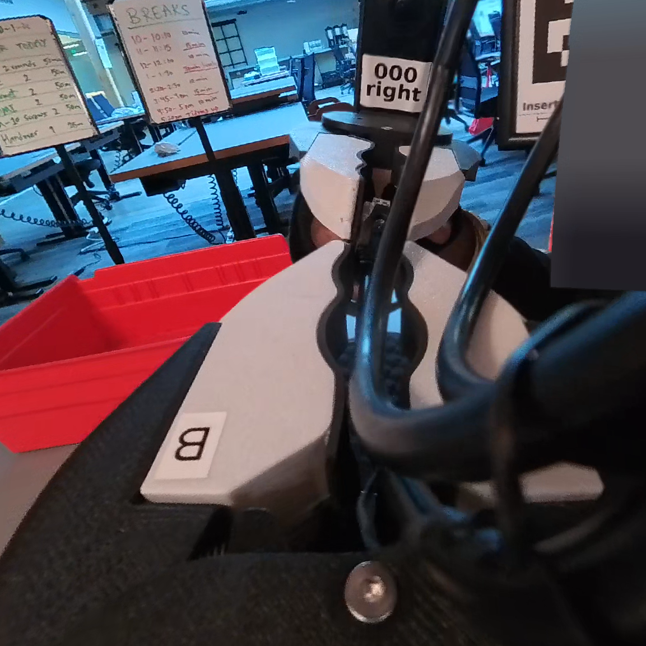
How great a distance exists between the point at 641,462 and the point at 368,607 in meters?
0.035

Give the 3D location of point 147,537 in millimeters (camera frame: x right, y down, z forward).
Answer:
(-22, 27, 64)

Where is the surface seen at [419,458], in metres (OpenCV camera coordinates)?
(0.015, 0.020, 0.068)

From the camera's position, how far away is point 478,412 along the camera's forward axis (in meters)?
0.058

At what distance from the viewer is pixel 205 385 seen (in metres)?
0.085

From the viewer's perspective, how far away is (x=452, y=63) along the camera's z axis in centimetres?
9.4

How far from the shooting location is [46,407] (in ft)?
1.473

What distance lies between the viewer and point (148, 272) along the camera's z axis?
59.3 centimetres

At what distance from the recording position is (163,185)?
183.0 centimetres

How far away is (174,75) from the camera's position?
1.322 metres

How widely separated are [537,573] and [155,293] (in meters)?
0.605

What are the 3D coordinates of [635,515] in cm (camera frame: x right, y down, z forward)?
(3.5, 2.1, 4.9)

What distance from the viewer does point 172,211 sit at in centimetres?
418.5

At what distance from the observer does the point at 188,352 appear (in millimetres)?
92
